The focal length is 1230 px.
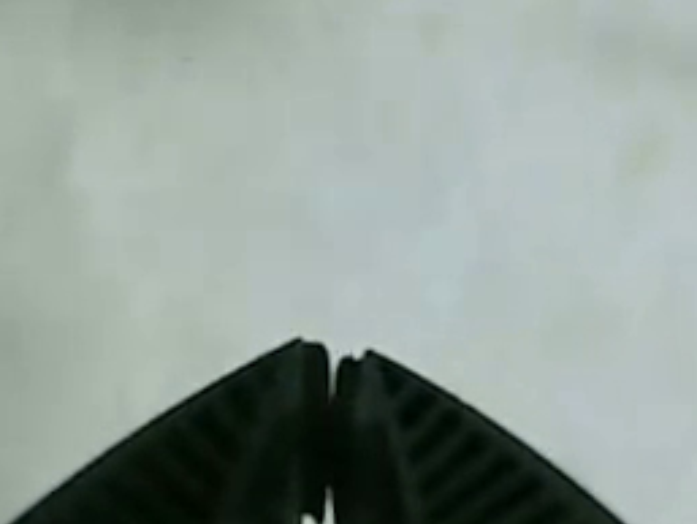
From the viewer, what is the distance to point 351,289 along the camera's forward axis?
18.3 cm

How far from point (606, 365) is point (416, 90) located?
0.052m

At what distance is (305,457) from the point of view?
0.124 metres

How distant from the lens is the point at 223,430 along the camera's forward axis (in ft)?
0.378

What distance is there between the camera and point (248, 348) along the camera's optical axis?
7.32 inches

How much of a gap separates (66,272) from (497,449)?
0.296ft

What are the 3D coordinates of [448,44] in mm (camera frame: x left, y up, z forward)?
(-14, 30, 170)

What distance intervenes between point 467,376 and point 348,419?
6.8 cm

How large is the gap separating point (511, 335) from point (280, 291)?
0.035 meters

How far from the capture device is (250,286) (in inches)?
7.17

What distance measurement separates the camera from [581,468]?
0.636 ft

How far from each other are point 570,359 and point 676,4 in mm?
55

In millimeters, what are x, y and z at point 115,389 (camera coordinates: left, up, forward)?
(35, -19, 188)

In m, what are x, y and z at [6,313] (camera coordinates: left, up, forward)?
(0.051, -0.008, 0.183)

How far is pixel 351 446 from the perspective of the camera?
0.122 m

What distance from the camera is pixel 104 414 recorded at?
7.47 inches

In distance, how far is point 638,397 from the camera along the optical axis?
0.622ft
